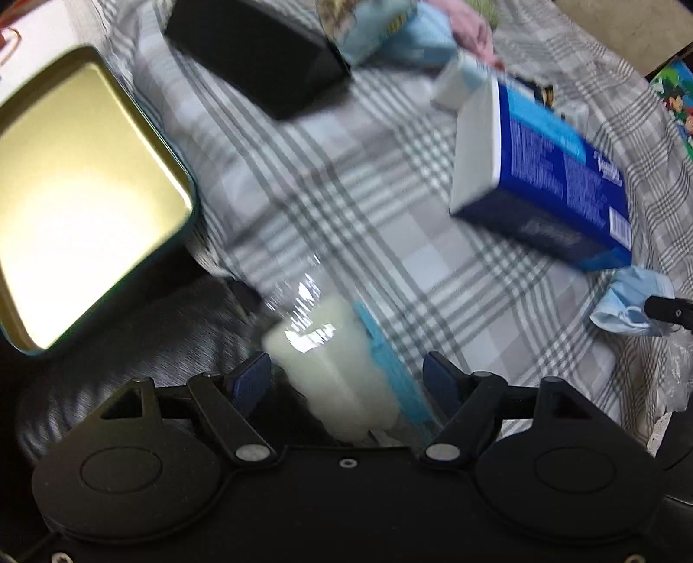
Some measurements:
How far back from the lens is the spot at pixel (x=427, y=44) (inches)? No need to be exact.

Around 8 inches.

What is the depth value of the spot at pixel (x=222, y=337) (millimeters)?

Around 179 millimeters.

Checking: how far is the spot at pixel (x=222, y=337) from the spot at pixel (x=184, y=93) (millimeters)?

Around 180 millimeters.

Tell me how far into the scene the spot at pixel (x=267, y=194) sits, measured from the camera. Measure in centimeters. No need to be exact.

Around 19 centimeters.

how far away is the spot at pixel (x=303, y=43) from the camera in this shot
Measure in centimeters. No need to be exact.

Around 16 centimeters.

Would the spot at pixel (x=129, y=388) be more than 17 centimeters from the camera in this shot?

Nope.

